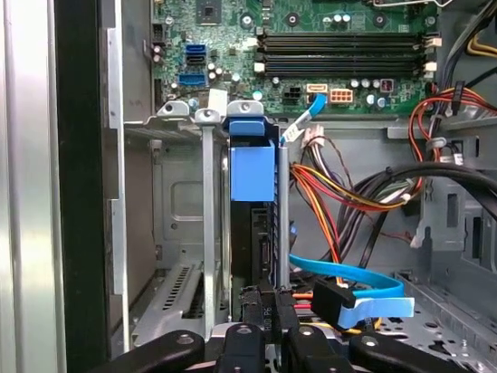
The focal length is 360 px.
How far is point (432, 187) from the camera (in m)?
0.271
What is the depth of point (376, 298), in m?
0.136
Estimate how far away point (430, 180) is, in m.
0.271
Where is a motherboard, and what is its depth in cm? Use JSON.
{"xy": [273, 29], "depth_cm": 30.5}
